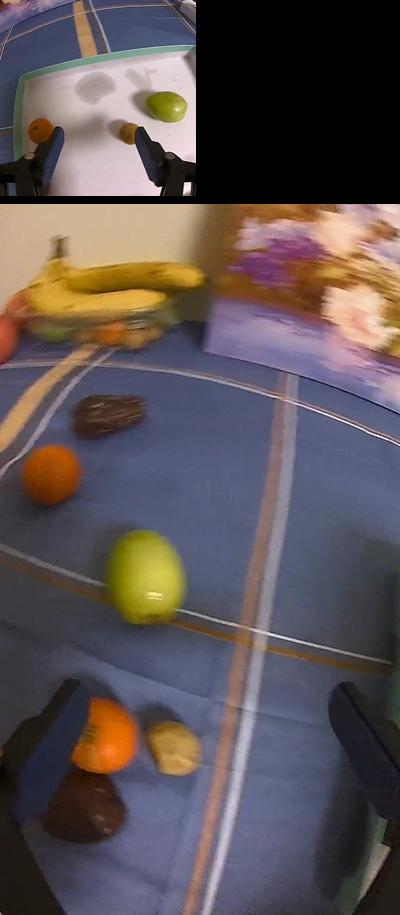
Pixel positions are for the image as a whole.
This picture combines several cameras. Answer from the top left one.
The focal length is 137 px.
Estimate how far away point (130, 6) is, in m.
0.261
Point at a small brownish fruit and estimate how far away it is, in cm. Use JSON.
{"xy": [127, 133], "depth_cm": 14.7}
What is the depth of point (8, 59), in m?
0.246
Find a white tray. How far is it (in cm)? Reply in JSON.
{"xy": [99, 58], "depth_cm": 18.7}
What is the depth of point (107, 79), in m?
0.197
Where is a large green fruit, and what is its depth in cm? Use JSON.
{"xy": [166, 107], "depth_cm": 13.9}
